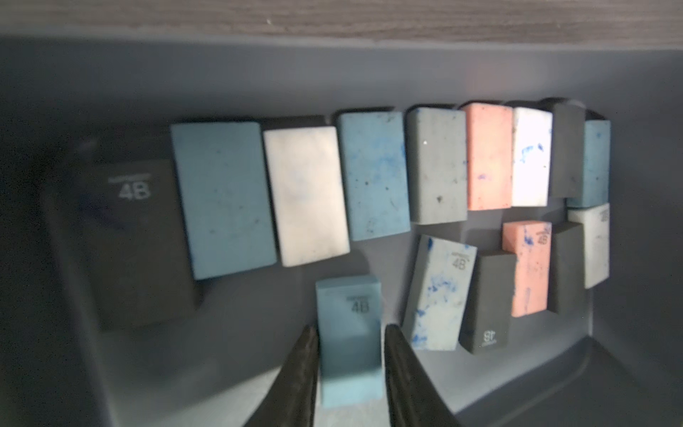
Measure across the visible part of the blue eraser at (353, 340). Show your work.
Real span ~ 2.3 cm
Opposite edges: (319, 342), (381, 340)
Apparent span = sqrt((381 - 319)**2 + (342 - 340)**2) = 62 px
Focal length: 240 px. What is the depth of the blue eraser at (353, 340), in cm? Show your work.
Depth = focal length * real span / apparent span = 240 * 2.3 / 62 = 8.9 cm
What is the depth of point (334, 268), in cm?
9.8
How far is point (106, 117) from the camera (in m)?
0.06
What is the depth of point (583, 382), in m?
0.15
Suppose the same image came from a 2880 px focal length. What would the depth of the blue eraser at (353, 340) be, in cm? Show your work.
Depth = focal length * real span / apparent span = 2880 * 2.3 / 62 = 106.8 cm
